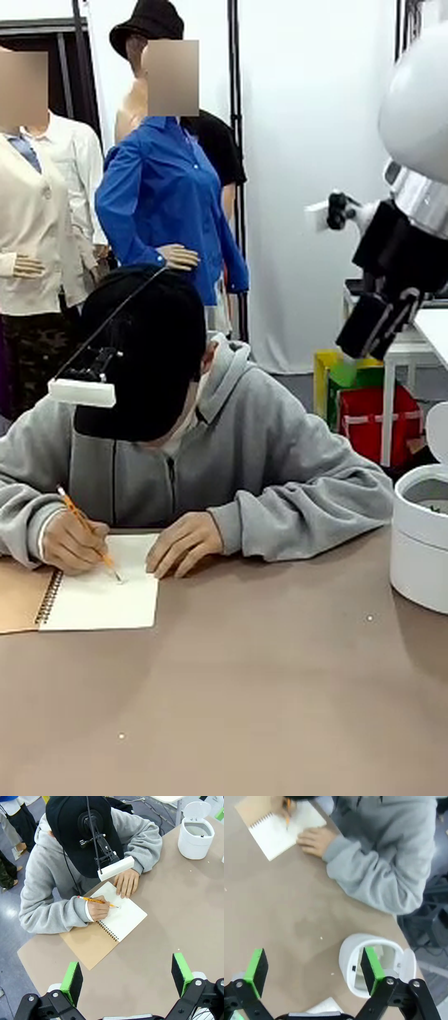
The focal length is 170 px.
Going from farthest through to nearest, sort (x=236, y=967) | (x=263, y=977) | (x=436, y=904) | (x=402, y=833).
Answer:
(x=436, y=904)
(x=236, y=967)
(x=402, y=833)
(x=263, y=977)

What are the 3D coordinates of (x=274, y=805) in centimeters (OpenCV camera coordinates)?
(-17.0, -29.1, 39.7)

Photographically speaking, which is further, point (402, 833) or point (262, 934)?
point (262, 934)

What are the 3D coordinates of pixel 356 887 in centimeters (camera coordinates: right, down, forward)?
(5.5, -5.6, 45.1)

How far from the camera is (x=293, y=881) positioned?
46.3cm

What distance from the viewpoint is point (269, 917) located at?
1.484 ft

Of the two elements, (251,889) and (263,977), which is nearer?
(263,977)

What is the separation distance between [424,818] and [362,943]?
12.76 inches

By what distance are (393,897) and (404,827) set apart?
0.18 metres

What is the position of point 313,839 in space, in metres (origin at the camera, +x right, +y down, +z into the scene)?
(-0.058, -0.184, 0.430)

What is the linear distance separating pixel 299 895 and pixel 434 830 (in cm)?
40.4

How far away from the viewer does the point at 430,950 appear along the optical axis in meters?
1.43

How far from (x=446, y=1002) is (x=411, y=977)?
5.885ft

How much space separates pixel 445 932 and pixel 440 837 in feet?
3.77

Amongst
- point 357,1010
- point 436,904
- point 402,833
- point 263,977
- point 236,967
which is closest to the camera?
point 263,977

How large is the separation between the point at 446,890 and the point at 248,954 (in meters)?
1.34

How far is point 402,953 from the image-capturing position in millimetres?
344

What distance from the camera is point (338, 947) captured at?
0.47 m

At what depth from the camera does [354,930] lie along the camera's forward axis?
1.564ft

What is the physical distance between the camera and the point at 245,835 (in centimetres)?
45.0

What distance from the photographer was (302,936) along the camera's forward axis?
46.0cm

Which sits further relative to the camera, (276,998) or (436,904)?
(436,904)

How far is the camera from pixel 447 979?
1.47 meters
